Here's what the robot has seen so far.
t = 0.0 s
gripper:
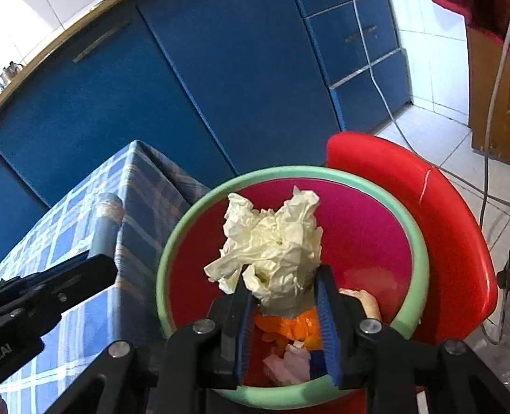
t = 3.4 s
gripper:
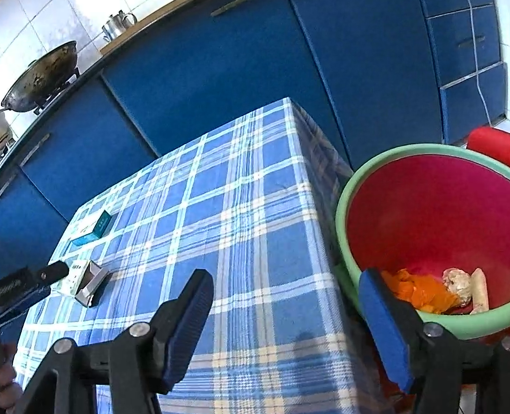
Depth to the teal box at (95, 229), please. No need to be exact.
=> 418 millimeters, roughly.
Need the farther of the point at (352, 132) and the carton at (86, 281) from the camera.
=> The farther one is the point at (352, 132).
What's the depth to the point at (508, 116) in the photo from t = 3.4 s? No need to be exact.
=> About 797 millimeters.
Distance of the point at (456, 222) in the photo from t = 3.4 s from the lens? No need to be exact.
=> About 341 millimeters from the camera.
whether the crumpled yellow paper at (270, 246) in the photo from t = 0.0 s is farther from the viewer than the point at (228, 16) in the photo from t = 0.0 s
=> no
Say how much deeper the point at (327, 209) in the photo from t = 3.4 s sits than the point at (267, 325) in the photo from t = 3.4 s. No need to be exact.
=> 106 millimeters, approximately.
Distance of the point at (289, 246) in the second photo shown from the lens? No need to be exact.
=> The depth is 229 millimeters.
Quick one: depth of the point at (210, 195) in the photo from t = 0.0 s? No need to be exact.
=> That's 318 millimeters.
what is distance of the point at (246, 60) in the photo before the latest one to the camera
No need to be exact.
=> Looks like 663 millimeters.
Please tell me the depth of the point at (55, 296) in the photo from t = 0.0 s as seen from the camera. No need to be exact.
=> The depth is 110 millimeters.
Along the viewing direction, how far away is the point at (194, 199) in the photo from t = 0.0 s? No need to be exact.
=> Roughly 486 millimeters from the viewpoint.
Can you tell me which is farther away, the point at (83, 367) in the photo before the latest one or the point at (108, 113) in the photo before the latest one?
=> My answer is the point at (108, 113) in the photo before the latest one.
